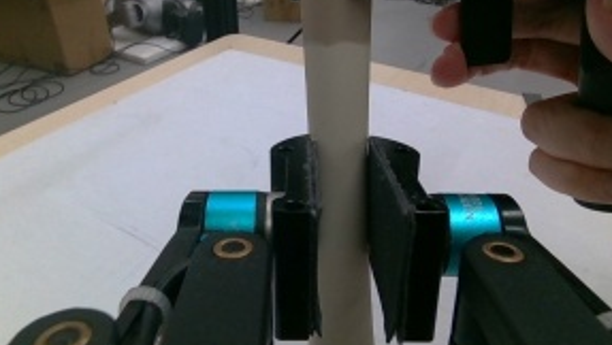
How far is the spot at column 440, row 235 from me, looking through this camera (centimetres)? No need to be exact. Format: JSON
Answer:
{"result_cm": 8}
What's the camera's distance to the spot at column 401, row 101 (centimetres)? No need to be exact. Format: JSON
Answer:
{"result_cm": 51}
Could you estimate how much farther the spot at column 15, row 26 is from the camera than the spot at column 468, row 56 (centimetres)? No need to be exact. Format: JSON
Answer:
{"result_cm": 186}
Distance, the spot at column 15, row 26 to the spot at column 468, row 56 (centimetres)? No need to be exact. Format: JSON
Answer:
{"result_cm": 240}
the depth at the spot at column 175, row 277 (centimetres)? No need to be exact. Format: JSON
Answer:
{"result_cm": 7}
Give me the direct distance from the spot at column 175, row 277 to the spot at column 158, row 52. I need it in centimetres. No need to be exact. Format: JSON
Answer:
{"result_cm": 237}
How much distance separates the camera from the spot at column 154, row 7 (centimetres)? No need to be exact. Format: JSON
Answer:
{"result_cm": 234}
